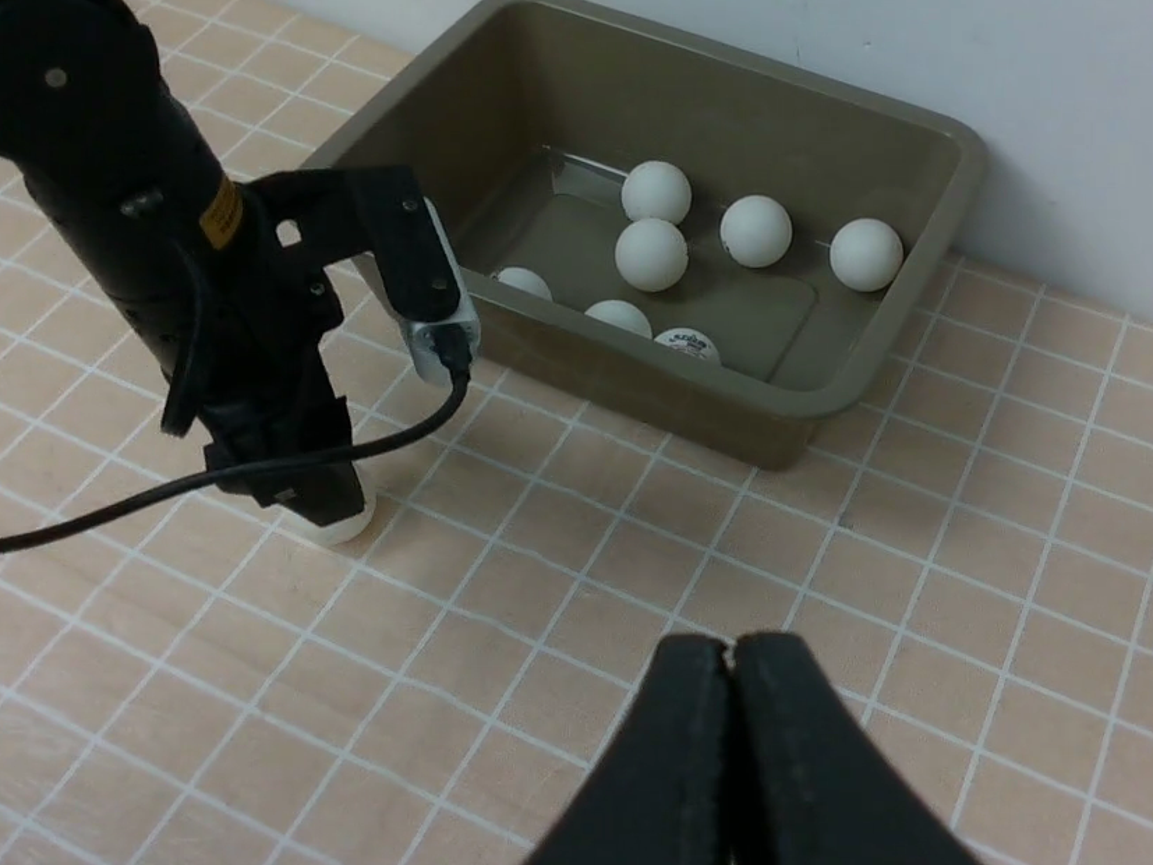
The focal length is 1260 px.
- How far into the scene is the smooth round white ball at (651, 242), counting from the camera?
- About 69 cm.
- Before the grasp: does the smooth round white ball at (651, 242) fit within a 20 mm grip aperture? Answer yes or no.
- No.
